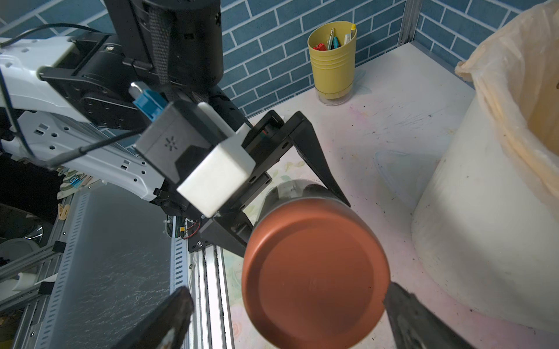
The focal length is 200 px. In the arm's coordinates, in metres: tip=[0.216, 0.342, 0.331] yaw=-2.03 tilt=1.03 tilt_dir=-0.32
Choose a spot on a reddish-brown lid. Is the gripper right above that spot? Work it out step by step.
Reddish-brown lid: pixel (317, 273)
Spot straight below the gripper: (286, 293)
Offset right in the picture ≈ 0.017 m
Offset up in the picture ≈ 0.009 m
Picture right, in the arm's axes = (cos(yaw), sin(yaw)) = (cos(-2.03), sin(-2.03)) = (-0.443, -0.896)
Picture up, in the arm's axes = (-sin(yaw), cos(yaw)) = (0.896, -0.443)
Move = offset right * picture right + offset up * picture up = 0.017 * (-0.443, -0.896) + 0.009 * (0.896, -0.443) = (0.001, -0.019) m
Goal = tip + move = (0.216, 0.342) + (0.001, -0.019) = (0.217, 0.323) m
Distance to move = sqrt(0.001^2 + (-0.019)^2) = 0.019 m
Lined up (within 0.02 m)? 0.019 < 0.02, so yes
